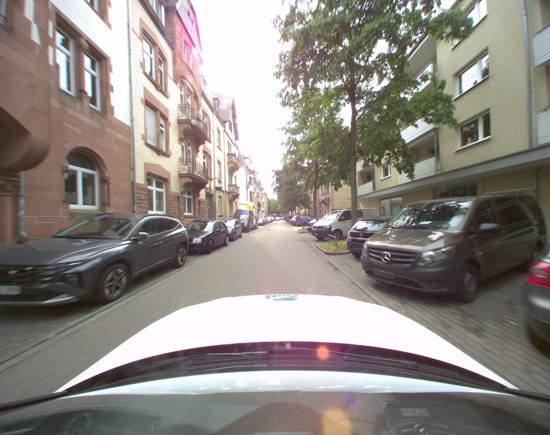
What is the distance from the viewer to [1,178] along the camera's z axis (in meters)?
4.75

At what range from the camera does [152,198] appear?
11.0 metres

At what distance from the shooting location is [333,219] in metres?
12.4

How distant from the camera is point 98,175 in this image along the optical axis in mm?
7765

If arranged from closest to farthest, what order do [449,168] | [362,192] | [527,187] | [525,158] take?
[525,158]
[527,187]
[449,168]
[362,192]

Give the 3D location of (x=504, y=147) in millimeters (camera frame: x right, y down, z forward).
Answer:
(9612, -2888, 8770)

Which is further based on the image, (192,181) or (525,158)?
(192,181)

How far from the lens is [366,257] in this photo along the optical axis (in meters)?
4.44

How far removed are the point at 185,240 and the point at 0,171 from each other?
13.9 feet

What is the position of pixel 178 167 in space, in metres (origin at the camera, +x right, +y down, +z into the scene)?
(-6.51, -3.12, 13.28)

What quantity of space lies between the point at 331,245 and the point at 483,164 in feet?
22.5

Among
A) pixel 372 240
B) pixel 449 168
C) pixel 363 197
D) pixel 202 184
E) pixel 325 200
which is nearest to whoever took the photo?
pixel 372 240

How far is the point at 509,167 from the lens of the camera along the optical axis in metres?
7.73

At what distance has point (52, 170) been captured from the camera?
5.97 m

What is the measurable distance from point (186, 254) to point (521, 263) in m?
7.49

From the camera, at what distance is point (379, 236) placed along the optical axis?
4591 mm

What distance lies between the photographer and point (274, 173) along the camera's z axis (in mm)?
21951

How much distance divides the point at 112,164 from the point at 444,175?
15.0 meters

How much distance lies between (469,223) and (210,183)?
60.8ft

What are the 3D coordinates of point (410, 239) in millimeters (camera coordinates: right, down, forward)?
(2501, 436, 3911)

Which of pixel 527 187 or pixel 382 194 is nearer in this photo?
pixel 527 187

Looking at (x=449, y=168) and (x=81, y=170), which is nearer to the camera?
(x=81, y=170)

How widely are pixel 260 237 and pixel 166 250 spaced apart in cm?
1058
